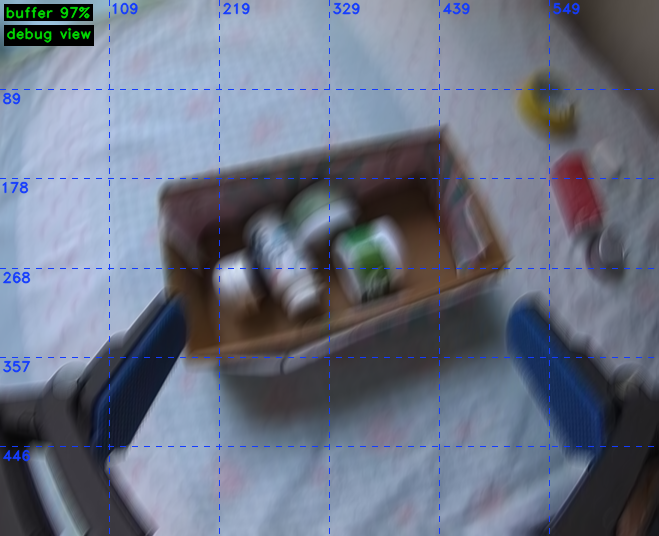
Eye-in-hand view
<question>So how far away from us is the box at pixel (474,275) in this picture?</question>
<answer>35.2 cm</answer>
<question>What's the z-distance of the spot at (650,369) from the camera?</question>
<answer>38.6 cm</answer>
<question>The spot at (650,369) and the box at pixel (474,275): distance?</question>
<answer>34.9 cm</answer>
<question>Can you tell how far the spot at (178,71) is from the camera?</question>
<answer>49.6 cm</answer>
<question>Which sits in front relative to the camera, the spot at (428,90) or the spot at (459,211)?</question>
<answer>The spot at (459,211)</answer>
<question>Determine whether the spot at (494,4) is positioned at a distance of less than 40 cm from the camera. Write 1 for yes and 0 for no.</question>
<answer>0</answer>
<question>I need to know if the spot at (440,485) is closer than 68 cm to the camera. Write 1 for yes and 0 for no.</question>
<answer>1</answer>
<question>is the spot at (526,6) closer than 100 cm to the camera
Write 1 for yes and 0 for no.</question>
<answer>1</answer>
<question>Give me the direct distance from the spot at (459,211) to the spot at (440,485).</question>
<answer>31.0 cm</answer>
